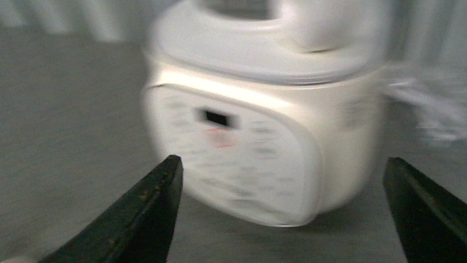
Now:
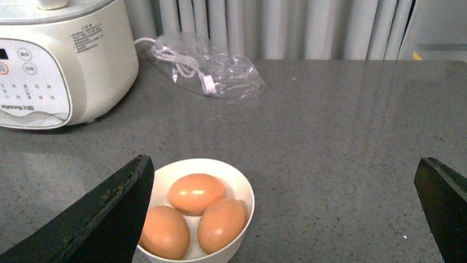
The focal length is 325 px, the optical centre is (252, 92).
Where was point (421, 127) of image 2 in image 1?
out of view
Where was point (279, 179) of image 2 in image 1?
out of view
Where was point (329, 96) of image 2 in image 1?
out of view
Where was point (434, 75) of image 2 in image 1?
out of view
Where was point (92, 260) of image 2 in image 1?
on the gripper
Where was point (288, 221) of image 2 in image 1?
out of view
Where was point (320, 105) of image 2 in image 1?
out of view
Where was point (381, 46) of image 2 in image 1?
out of view
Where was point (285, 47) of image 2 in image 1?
out of view
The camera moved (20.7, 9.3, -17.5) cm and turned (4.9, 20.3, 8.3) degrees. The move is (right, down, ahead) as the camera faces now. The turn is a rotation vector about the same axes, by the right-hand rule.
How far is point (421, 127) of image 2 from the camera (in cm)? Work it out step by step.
In image 1: out of view, so can't triangulate
Estimated depth ~ 48.0 cm
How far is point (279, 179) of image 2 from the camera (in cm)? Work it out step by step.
In image 1: out of view, so can't triangulate
Estimated depth ~ 38.9 cm
